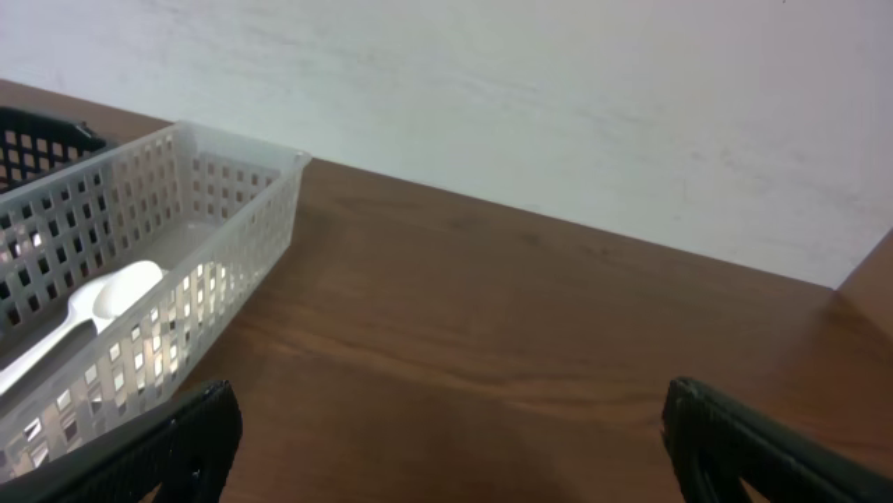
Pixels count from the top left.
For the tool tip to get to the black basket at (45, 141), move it 0.306 m left, 0.004 m up and 0.273 m forward.
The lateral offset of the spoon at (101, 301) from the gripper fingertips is 0.231 m left.
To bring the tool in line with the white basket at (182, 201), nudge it left.
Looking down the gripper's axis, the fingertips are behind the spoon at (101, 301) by 0.187 m.
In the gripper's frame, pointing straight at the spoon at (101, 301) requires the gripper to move down.
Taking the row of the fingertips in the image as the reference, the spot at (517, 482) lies below it.
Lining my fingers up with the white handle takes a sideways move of 0.240 m left.
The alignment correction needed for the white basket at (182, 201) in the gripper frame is 0.241 m left and 0.061 m down.
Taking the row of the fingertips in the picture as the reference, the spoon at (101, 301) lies above it.
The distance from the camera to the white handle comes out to 0.258 m.
